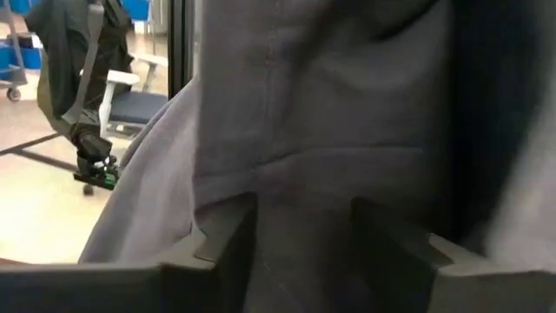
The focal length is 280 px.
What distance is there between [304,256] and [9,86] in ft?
12.134

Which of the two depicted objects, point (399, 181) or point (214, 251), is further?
point (399, 181)

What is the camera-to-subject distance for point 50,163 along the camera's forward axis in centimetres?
191.4

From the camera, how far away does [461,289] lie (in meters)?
0.052

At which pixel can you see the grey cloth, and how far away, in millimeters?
(295,130), 99 millimeters

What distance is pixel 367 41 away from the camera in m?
0.099

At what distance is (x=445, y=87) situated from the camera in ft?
0.328

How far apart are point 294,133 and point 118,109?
1814 mm

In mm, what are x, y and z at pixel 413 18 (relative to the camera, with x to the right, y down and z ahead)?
(47, -48, 97)

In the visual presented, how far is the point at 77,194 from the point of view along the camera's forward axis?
65.89 inches

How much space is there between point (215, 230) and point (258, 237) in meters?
0.034

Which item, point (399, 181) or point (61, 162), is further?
point (61, 162)

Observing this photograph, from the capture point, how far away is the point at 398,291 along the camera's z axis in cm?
7.3

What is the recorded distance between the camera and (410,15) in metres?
0.096

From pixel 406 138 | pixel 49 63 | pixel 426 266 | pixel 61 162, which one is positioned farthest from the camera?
pixel 61 162

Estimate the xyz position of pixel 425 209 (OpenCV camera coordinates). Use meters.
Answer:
(0.055, 0.019, 0.106)

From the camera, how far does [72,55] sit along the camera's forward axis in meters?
1.479

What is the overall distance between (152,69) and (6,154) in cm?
114.8
